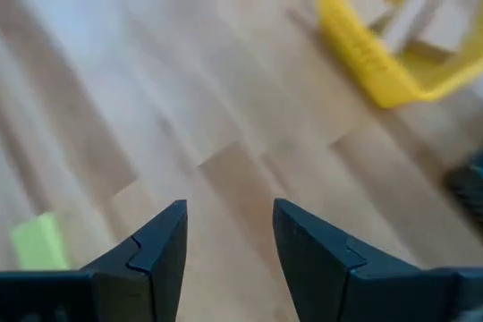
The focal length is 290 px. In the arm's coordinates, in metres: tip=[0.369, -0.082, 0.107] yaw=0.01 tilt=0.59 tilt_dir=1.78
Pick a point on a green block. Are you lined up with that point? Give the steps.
Green block: at (39, 243)
Going straight down, the gripper lands at: (237, 219)
Offset right in the picture ~ -0.148 m
Offset up in the picture ~ -0.020 m
Picture right, in the arm's axes = (cos(yaw), sin(yaw)) = (cos(0.01), sin(0.01)) = (1.000, 0.010)
Picture up, in the arm's axes = (-sin(yaw), cos(yaw)) = (-0.010, 1.000)
Move = offset right * picture right + offset up * picture up = -0.148 * (1.000, 0.010) + (-0.020) * (-0.010, 1.000) = (-0.148, -0.021) m
New position = tip + move = (0.369, -0.082) + (-0.148, -0.021) = (0.221, -0.103) m
Distance to move = sqrt((-0.148)**2 + (-0.021)**2) = 0.149 m
Lined up (within 0.02 m)? 0.149 >= 0.02, so no
